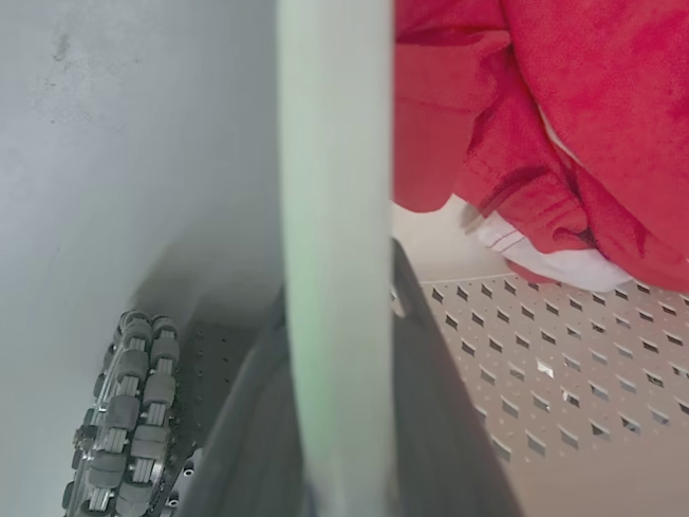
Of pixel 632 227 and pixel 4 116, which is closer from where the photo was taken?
pixel 632 227

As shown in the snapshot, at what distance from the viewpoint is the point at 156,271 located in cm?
46.5

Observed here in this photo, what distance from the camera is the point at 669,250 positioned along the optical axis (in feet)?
0.732

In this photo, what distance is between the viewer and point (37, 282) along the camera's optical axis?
0.440m

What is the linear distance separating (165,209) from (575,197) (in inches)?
13.00

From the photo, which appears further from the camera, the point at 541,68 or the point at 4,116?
the point at 4,116

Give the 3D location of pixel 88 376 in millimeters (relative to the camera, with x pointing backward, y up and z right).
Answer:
(-495, -109, -238)

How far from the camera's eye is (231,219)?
1.511 feet

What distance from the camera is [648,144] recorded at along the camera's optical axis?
210mm

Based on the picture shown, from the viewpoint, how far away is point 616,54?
198 mm

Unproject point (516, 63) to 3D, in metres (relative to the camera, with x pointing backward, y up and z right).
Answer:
(-0.209, 0.082, 0.072)

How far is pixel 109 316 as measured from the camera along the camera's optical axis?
47.5 cm

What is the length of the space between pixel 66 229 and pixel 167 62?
16.1 cm

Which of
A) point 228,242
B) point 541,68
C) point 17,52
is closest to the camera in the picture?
point 541,68

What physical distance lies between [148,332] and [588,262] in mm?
328

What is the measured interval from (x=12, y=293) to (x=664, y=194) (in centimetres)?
47.4

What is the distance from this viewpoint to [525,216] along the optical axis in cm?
23.9

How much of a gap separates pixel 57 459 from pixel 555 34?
579 millimetres

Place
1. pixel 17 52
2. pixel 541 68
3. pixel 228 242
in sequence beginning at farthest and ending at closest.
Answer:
pixel 228 242 → pixel 17 52 → pixel 541 68

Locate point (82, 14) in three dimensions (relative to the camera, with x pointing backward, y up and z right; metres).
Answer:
(-0.346, 0.168, -0.180)

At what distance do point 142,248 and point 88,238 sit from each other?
0.043 meters

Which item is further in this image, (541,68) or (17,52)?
(17,52)

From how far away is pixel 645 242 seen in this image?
225 millimetres
